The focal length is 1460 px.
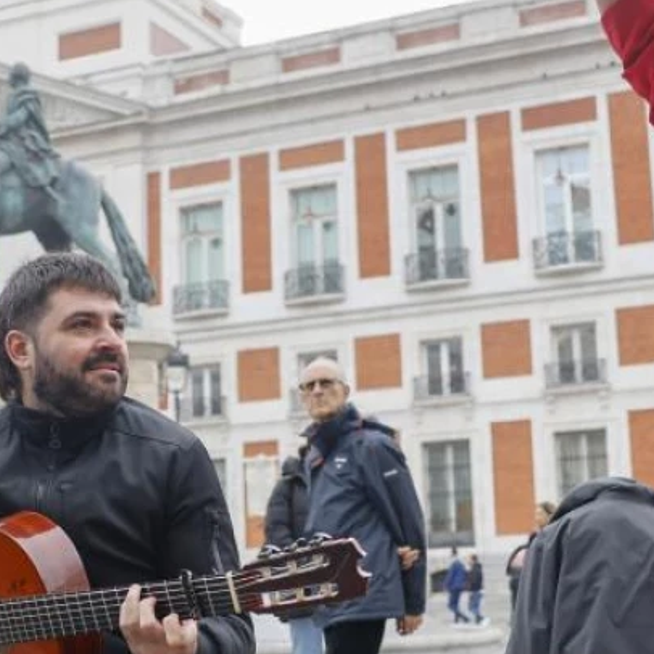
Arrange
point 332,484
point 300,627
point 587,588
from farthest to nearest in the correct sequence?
point 300,627
point 332,484
point 587,588

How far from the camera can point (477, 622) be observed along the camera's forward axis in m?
21.6

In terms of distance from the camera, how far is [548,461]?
2607 cm

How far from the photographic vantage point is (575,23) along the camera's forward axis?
26.8 meters

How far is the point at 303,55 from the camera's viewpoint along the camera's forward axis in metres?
29.5

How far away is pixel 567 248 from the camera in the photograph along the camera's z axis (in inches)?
1053

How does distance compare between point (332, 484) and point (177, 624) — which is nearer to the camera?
point (177, 624)

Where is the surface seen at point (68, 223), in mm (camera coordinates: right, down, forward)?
(-2644, -1060, 14824)

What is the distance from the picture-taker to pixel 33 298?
2829 millimetres

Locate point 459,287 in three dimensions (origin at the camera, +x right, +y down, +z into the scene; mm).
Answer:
(2471, -742, 27466)

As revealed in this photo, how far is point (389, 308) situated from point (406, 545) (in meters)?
22.0

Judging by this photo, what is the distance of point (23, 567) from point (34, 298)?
562 millimetres

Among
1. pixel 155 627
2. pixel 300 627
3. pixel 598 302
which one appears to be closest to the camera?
pixel 155 627

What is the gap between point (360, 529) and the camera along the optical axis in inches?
232

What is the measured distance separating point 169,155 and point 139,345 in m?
16.3

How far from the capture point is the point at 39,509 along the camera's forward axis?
2681 mm

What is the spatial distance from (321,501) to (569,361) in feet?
68.9

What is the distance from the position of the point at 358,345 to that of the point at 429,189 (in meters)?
3.30

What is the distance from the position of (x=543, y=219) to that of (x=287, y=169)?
5.27 metres

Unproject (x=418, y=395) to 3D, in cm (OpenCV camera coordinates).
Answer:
(168, 126, 2737)

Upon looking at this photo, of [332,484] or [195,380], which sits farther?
[195,380]

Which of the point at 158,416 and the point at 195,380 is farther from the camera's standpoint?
the point at 195,380

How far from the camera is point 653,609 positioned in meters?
3.64
